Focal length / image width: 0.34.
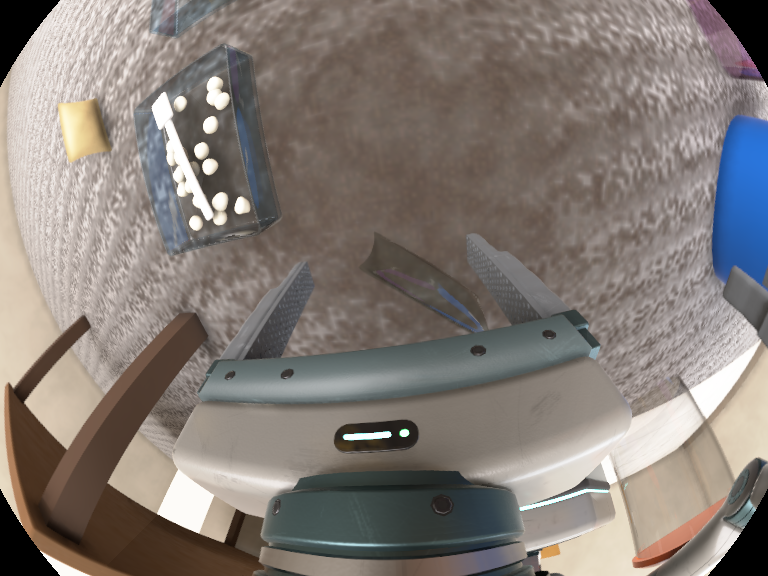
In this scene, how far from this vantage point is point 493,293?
0.493 ft

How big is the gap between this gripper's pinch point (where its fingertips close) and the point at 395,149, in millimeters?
109

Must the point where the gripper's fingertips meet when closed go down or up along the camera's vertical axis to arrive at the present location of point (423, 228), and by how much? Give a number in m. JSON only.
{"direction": "up", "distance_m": 0.039}

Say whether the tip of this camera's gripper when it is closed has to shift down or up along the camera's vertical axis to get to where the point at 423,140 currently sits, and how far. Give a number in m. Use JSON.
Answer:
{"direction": "up", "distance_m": 0.115}

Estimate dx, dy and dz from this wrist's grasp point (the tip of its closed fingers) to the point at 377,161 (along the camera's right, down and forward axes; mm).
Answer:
(-9, -98, 21)

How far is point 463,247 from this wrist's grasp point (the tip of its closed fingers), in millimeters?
100

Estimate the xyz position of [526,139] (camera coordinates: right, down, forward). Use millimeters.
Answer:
(138, -144, 198)

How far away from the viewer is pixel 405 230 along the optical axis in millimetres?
261

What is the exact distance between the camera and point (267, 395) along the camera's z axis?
68mm

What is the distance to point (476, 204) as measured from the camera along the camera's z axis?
0.239 meters

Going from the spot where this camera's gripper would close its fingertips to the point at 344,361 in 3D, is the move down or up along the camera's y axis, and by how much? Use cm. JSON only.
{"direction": "down", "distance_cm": 4.4}

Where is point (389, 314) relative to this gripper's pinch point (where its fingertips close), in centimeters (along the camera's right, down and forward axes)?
(0.4, 5.4, 10.8)

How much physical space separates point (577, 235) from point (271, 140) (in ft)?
1.148

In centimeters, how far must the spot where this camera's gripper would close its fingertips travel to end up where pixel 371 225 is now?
7.1

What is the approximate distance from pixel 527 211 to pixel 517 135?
0.079 m

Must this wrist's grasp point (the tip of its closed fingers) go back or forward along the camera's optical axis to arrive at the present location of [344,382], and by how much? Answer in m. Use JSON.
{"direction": "back", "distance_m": 0.138}

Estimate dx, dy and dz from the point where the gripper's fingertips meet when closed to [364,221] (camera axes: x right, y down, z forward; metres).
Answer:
(-0.023, -0.046, 0.053)

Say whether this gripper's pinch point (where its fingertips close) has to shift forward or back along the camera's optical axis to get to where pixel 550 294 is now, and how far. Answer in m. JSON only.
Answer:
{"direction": "back", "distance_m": 0.104}

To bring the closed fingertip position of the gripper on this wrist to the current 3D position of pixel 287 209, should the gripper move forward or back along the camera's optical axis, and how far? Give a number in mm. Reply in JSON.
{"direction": "forward", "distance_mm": 53}

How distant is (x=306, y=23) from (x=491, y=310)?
15.11 inches
